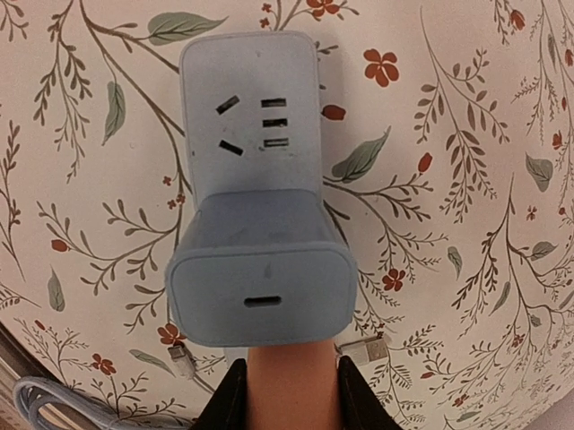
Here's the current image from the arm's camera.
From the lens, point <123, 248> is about 5.1in away.
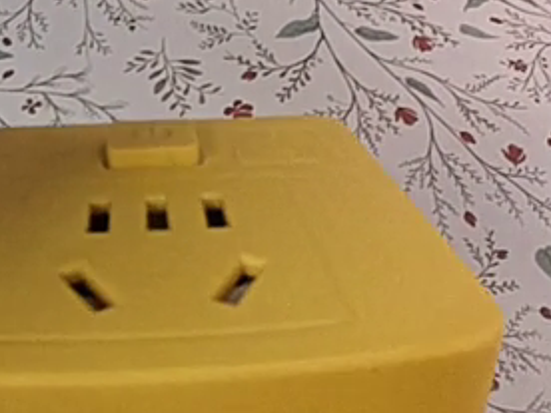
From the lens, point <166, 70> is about 16.3in away.
